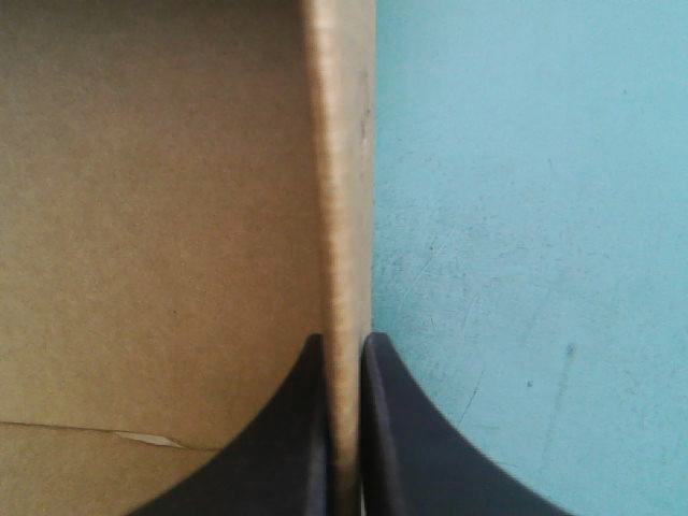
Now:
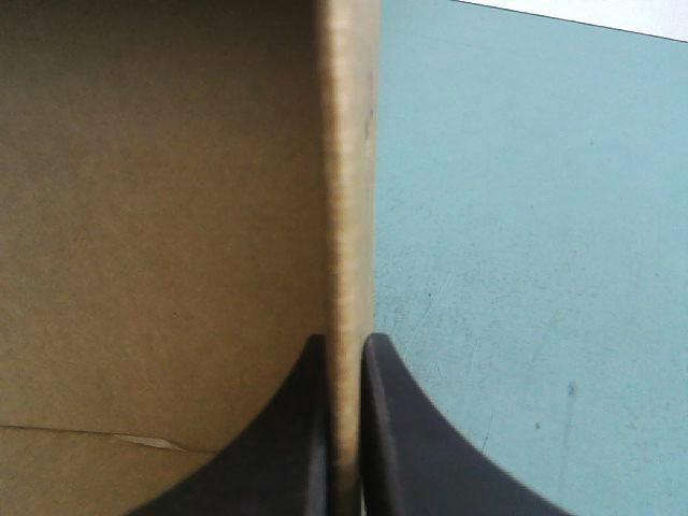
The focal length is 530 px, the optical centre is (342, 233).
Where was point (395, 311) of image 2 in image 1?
[394, 263]
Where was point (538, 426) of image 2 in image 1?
[530, 384]
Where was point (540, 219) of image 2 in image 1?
[556, 173]
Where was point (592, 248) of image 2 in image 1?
[611, 206]
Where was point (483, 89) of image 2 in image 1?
[509, 31]
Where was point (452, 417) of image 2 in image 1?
[442, 370]
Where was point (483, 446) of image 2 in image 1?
[471, 400]
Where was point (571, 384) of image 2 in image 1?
[570, 344]
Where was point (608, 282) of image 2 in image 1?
[625, 241]
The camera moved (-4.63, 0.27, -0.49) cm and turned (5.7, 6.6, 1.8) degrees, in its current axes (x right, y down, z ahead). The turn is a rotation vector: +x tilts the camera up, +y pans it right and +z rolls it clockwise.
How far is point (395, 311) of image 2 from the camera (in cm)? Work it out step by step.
Same point in image 1: (394, 263)
Lens distortion: small
Without the rotation = (394, 263) rotated by (-5.7, -6.6, -1.8) degrees = (335, 315)
Shift in x = 335 - 395 = -60 px
Pixels from centre = 335 - 342 = -7 px
Depth = (focal length × move right - pixels from centre × move ahead) / shift = (530 × (-4.63) - (-7) × (-0.49)) / (-60) = (-2453.9 - 3.43) / (-60) = -2457.33 / (-60) = 41.0 cm
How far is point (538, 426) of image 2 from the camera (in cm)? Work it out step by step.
Same point in image 1: (530, 384)
Lens distortion: small
Without the rotation = (530, 384) rotated by (-5.7, -6.6, -1.8) degrees = (474, 431)
Shift in x = 474 - 538 = -64 px
Pixels from centre = 474 - 342 = 132 px
Depth = (focal length × move right - pixels from centre × move ahead) / shift = (530 × (-4.63) - 132 × (-0.49)) / (-64) = (-2453.9 - (-64.68)) / (-64) = -2389.22 / (-64) = 37.3 cm
